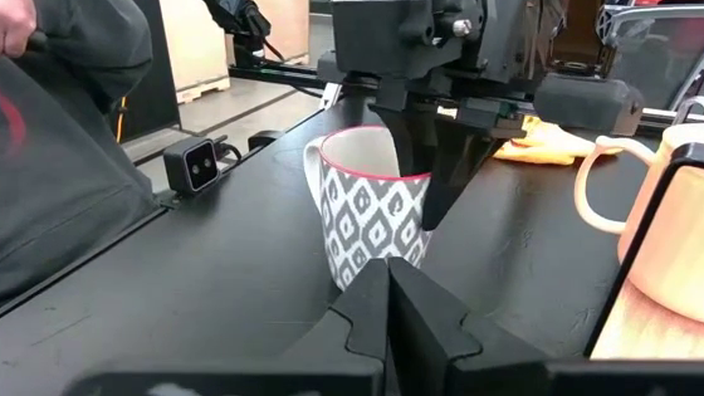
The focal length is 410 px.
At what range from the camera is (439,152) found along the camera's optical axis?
0.780 ft

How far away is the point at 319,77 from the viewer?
0.282 m

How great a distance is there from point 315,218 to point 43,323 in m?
0.222

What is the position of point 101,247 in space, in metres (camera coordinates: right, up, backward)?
(-0.211, -0.041, -0.333)

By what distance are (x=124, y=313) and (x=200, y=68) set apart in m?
3.333

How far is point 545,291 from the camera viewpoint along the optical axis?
31.4 cm

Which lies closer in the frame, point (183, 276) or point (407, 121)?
point (407, 121)

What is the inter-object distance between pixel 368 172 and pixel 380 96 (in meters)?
0.071

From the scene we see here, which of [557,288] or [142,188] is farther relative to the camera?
[142,188]

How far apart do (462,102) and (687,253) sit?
13.9cm

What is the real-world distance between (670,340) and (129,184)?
0.748 m

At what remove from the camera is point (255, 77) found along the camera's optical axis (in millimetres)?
839

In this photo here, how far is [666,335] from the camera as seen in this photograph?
0.718 ft

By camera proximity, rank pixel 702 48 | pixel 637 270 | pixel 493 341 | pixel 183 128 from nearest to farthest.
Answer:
pixel 493 341 < pixel 637 270 < pixel 702 48 < pixel 183 128

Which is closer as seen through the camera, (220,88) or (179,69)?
(179,69)

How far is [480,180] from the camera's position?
47.5cm

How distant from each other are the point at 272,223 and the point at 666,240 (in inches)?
11.40

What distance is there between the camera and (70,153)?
1.984ft

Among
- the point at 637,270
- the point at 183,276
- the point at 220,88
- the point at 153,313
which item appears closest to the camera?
the point at 637,270

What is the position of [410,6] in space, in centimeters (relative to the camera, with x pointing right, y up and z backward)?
(2.4, 7.8, -16.6)

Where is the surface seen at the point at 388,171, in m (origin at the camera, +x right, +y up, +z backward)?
(0.026, 0.019, -0.299)

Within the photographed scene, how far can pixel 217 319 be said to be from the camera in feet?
0.891

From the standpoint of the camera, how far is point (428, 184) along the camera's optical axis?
249mm
